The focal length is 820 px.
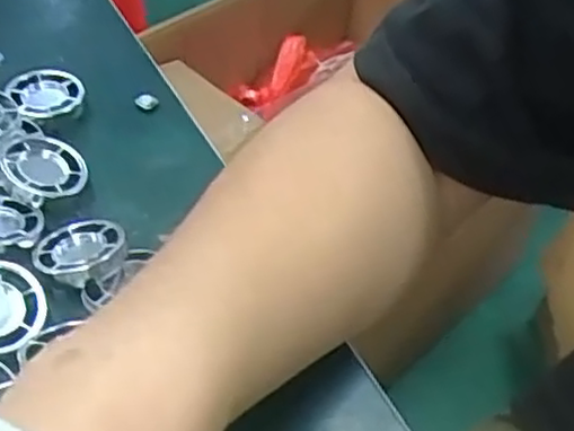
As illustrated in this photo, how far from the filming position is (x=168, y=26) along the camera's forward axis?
48.34 inches

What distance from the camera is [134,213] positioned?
38.2 cm

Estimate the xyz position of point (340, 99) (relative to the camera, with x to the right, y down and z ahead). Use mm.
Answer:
(22, -48, 345)

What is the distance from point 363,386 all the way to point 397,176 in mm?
84

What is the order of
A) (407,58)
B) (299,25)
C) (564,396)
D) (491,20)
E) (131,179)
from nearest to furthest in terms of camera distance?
(491,20) < (407,58) < (131,179) < (564,396) < (299,25)

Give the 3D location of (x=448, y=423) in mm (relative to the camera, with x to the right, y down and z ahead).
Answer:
(251, 324, 1286)

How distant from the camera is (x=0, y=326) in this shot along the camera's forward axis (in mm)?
315

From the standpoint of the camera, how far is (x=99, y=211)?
0.38 metres

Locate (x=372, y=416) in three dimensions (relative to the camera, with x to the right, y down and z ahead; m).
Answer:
(0.033, 0.077, 0.316)

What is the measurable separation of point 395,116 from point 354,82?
0.03 m

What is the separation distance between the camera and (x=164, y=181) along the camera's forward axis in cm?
39.9

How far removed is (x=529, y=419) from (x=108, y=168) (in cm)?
26.4

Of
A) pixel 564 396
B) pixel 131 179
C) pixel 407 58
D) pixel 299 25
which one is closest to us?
pixel 407 58

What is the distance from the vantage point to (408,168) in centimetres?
33.5

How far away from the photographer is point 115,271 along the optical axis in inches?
13.37

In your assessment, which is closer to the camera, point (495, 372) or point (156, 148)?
point (156, 148)

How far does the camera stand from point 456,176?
1.169 feet

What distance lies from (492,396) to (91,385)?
120.6 cm

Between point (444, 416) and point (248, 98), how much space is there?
579mm

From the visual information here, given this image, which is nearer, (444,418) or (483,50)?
(483,50)

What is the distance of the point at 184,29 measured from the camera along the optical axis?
1274mm

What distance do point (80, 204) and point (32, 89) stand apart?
3.56 inches

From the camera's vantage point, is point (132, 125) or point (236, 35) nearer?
point (132, 125)
